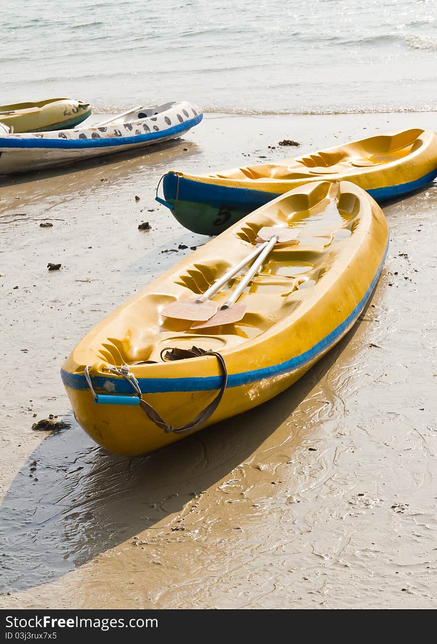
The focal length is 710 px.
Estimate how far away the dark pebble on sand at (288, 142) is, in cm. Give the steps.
Edges: (278, 142), (299, 143)
Physical size ≈ 28.0 cm
Apparent size = sqrt((299 - 278)^2 + (143 - 142)^2) = 21 px
Distance = focal length * physical size / apparent size = 710 * 28.0 / 21 = 946.7 cm
